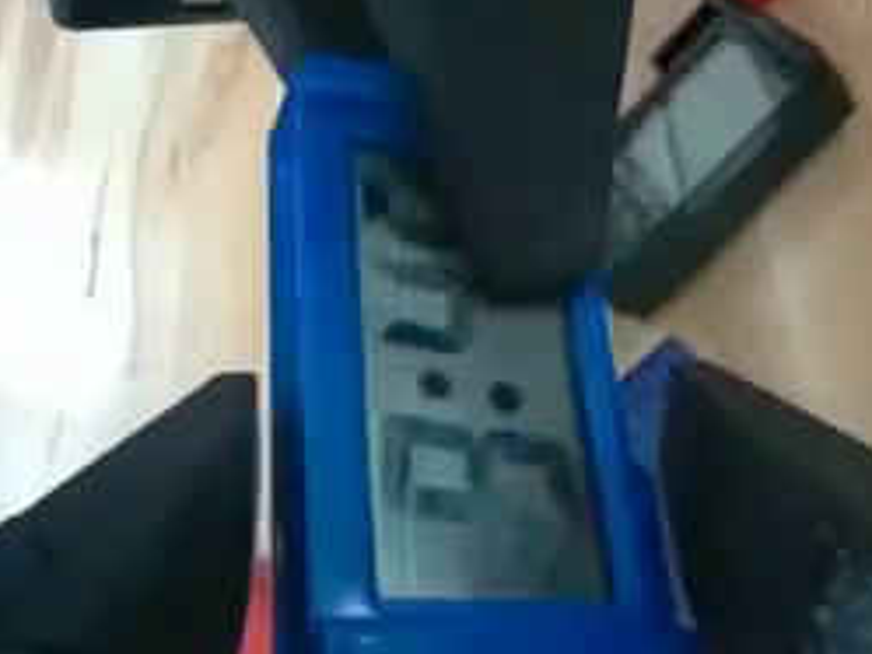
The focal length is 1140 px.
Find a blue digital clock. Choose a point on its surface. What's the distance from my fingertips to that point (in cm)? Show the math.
Where the fingertips would meet: at (472, 408), depth ≈ 11.0 cm
Blue digital clock: at (474, 578), depth ≈ 9.4 cm
Forward = object depth - fingertip depth = 9.4 - 11.0 = -1.6 cm
Right of the fingertips ≈ -0.1 cm
Down from the fingertips ≈ 1.1 cm
Straight-line distance = √(forward² + right² + down²) = √((-1.6)² + (-0.1)² + 1.1²) = 1.9 cm
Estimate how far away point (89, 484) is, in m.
0.08
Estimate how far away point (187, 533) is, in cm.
7.5
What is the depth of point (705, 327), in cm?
21.3
